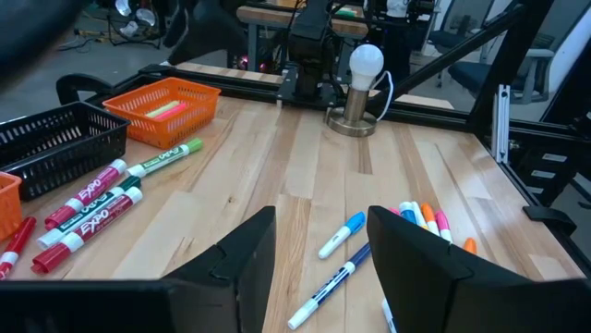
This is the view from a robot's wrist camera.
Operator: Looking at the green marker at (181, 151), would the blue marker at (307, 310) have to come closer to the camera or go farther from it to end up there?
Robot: farther
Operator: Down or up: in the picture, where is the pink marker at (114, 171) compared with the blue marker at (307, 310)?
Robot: up
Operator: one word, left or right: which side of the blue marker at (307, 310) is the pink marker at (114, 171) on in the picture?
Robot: left
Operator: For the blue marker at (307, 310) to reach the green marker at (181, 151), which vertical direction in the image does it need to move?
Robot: up
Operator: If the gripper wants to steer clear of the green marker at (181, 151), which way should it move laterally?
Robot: right
